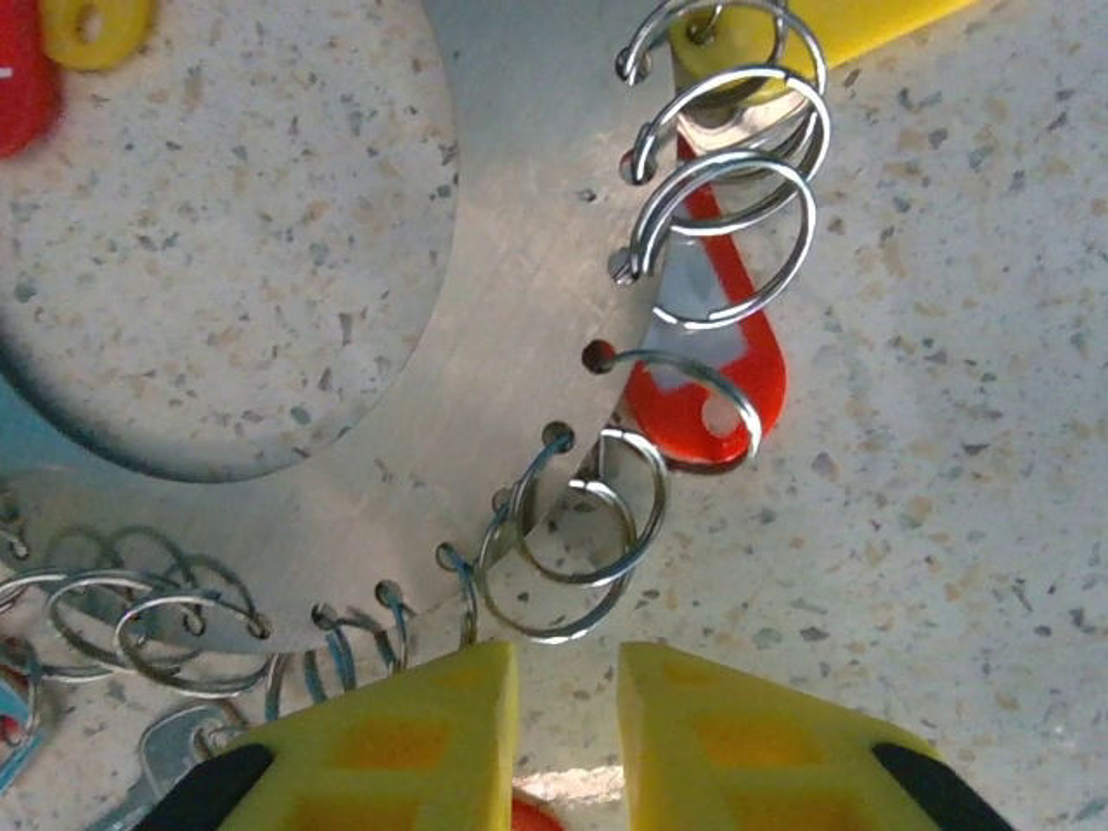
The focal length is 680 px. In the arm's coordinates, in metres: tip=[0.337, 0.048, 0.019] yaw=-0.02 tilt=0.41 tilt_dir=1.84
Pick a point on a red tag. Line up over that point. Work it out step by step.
Red tag: at (771, 345)
Going straight down, the gripper lands at: (573, 649)
Error right in the picture ≈ 0.027 m
Error up in the picture ≈ 0.045 m
Picture right, in the arm's axes = (cos(yaw), sin(yaw)) = (cos(-0.02), sin(-0.02)) = (1.000, -0.020)
Picture up, in the arm's axes = (-sin(yaw), cos(yaw)) = (0.020, 1.000)
Move = error right × picture right + error up × picture up = 0.027 × (1.000, -0.020) + 0.045 × (0.020, 1.000) = (0.028, 0.044) m
Target = tip + move = (0.337, 0.048) + (0.028, 0.044) = (0.365, 0.092) m
Distance to move = √(0.028² + 0.044²) = 0.052 m
Lined up before the move (within 0.02 m)? 0.052 ≥ 0.02, so no
